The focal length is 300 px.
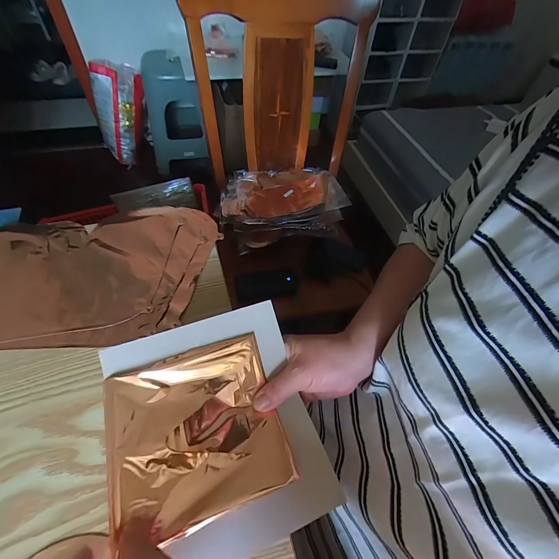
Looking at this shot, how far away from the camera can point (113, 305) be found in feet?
1.200

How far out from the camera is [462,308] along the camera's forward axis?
209mm

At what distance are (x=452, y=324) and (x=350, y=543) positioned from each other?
0.255m

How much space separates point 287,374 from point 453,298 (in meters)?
0.153

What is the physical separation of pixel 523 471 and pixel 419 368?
0.078 metres

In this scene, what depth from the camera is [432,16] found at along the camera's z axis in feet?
6.792

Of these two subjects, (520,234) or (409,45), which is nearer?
(520,234)

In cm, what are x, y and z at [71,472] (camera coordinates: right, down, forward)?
(-18.8, 17.5, 26.9)

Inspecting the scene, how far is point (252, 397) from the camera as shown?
0.930ft

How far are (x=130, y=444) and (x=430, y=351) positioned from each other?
248 millimetres

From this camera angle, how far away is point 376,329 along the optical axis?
305 millimetres

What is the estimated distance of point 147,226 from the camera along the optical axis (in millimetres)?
464

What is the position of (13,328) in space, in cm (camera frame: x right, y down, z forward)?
(-31.1, 5.7, 34.7)

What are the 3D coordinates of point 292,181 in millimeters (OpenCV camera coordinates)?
(38, -298, 906)

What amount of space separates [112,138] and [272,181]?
1451 millimetres

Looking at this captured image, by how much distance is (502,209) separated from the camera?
20.5 centimetres

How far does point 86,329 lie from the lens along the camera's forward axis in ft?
1.140

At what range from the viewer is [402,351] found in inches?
9.73

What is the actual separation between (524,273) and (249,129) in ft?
3.242

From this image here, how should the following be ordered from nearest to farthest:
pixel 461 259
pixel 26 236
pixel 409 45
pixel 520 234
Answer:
pixel 520 234 < pixel 461 259 < pixel 26 236 < pixel 409 45

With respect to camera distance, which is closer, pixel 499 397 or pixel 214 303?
pixel 499 397

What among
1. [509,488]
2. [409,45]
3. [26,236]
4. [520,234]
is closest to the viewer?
[509,488]

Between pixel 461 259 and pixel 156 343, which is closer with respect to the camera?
pixel 461 259
